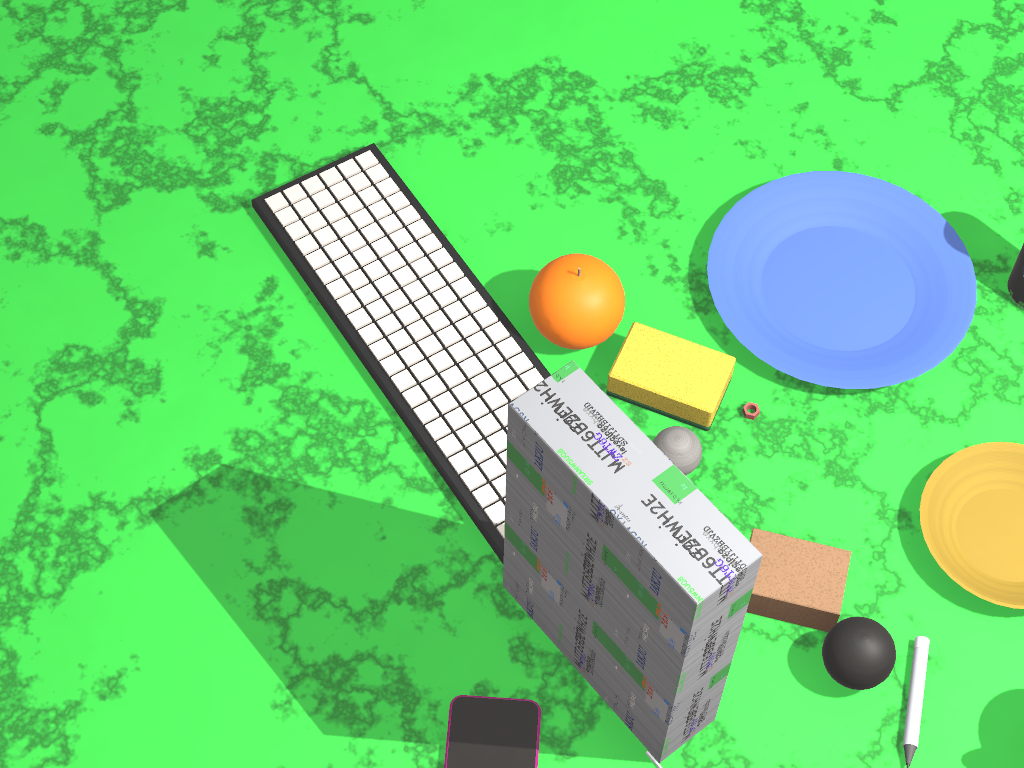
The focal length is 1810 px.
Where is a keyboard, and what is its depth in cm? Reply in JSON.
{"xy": [411, 319], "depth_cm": 159.0}
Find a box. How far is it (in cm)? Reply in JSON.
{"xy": [798, 580], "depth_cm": 143.9}
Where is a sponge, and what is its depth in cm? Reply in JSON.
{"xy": [670, 376], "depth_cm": 154.4}
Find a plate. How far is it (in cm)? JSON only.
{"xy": [842, 279], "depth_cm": 163.8}
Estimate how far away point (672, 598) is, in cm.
118.4
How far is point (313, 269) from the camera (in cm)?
162.1
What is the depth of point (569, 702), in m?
1.42
